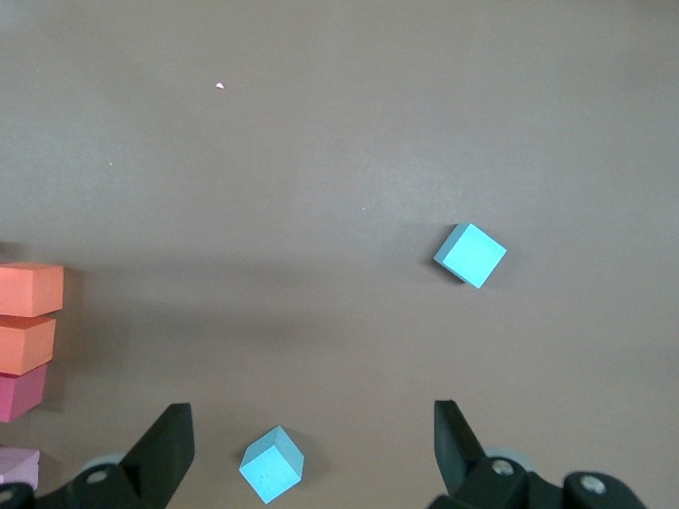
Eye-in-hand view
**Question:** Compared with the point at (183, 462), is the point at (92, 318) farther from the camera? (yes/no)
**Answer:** Yes.

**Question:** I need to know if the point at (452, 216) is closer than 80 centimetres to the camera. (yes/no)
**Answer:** Yes.

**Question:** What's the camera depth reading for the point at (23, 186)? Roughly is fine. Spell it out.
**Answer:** Fifty-seven centimetres.

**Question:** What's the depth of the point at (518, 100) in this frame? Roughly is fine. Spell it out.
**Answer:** Fifty-six centimetres.

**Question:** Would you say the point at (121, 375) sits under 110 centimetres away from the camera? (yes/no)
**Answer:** Yes.

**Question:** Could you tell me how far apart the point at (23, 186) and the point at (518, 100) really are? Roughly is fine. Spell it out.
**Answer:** Seventy centimetres.

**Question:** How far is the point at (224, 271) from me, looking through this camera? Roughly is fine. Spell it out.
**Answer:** Fifty-eight centimetres.

